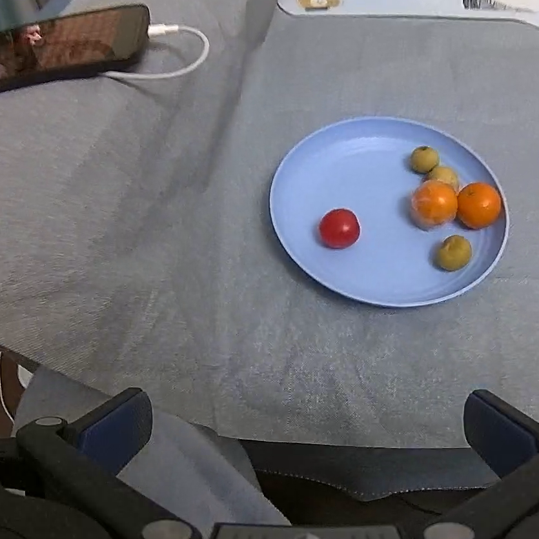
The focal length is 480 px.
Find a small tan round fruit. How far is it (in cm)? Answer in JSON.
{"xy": [455, 252], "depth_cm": 35.2}
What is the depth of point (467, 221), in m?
0.373
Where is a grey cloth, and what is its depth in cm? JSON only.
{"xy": [93, 228], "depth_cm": 25.2}
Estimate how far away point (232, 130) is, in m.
0.431
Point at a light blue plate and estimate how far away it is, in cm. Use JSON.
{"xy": [351, 164], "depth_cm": 41.6}
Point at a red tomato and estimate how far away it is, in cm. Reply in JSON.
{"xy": [341, 228], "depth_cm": 36.3}
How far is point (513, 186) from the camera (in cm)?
41.2
